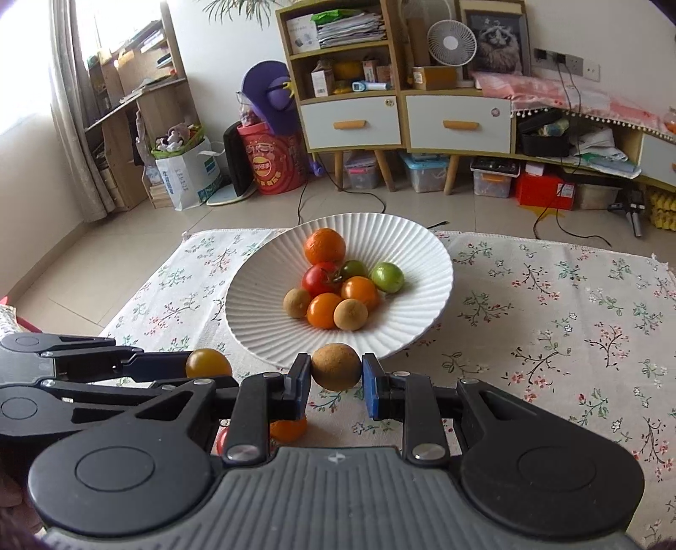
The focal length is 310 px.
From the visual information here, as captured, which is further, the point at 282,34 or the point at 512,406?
the point at 282,34

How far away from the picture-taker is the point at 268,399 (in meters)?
0.083

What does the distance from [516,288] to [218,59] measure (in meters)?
1.602

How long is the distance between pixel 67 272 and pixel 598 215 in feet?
8.489

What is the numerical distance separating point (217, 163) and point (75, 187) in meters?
1.204

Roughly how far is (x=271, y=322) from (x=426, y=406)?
21.2 cm

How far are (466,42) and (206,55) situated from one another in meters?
1.204

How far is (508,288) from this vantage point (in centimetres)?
27.9

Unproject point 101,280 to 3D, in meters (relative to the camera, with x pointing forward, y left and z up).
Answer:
(1.161, 1.084, 0.033)

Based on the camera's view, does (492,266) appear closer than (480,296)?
No

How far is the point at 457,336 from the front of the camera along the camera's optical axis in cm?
25.2

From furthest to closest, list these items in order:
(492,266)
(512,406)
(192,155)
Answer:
(192,155), (492,266), (512,406)

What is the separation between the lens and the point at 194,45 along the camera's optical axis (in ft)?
3.693

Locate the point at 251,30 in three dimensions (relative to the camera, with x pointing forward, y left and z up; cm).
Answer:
(98.4, 36.4, 111.0)

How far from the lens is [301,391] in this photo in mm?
98

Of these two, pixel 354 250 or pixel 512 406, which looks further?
pixel 354 250

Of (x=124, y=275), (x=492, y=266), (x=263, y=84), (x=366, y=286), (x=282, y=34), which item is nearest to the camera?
(x=366, y=286)

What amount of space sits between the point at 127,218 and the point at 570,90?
2339mm

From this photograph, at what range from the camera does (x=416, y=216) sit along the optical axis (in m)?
1.019

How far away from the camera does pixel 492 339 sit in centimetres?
24.0

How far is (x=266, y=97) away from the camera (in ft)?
3.477

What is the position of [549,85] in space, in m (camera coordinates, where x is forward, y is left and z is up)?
(0.700, -0.715, 0.674)

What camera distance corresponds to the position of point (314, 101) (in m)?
0.979
